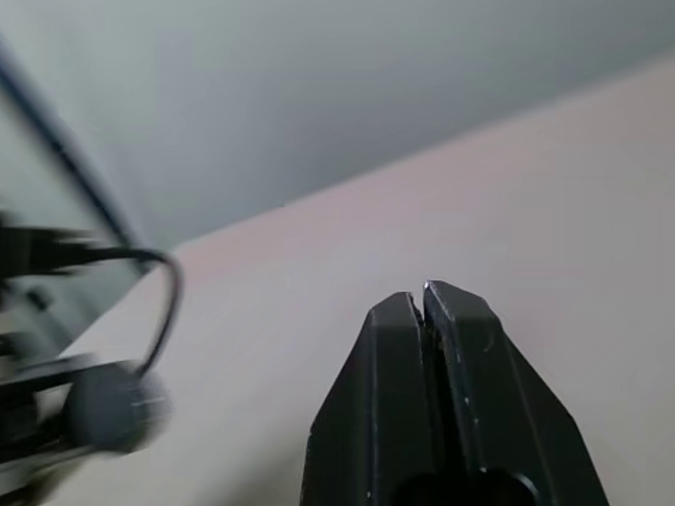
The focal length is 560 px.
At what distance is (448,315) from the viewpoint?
3.03 inches

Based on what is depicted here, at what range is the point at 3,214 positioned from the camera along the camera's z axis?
0.712 feet

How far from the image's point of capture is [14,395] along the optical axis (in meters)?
0.212

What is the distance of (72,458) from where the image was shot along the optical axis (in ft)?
0.750

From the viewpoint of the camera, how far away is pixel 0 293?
21.5 centimetres

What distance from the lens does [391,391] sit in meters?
0.065

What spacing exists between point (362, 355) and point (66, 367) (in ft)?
0.648

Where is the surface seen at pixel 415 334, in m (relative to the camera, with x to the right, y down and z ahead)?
(0.011, 0.011, 0.076)

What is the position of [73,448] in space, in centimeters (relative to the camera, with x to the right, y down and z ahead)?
(-10.5, 7.9, 22.7)

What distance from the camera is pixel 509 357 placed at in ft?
0.226

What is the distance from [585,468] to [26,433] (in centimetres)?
22.1

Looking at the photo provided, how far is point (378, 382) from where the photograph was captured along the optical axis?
0.066m

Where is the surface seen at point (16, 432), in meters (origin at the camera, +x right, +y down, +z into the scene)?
(-0.122, 0.068, 0.216)

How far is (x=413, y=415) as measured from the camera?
62 mm
